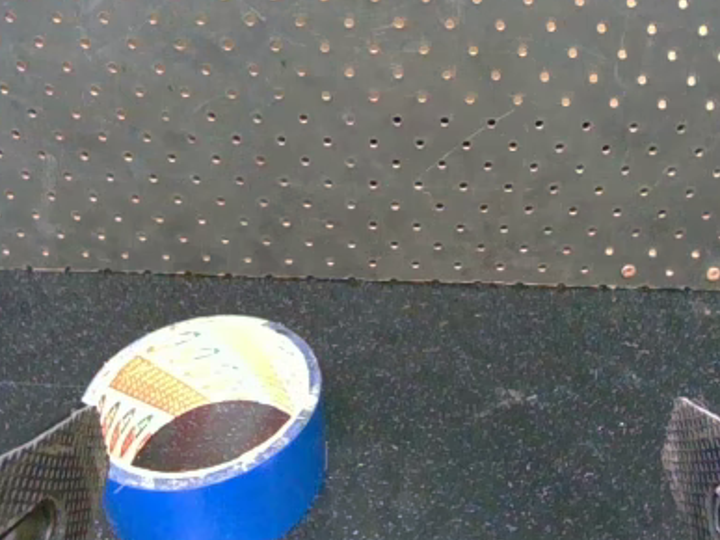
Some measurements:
Counting only the direction the gripper points, the tape roll at 207,431 is ahead of the jaw tips by 10cm.
I need to move sideways to line up with the tape roll at 207,431, and the move is 9cm left.
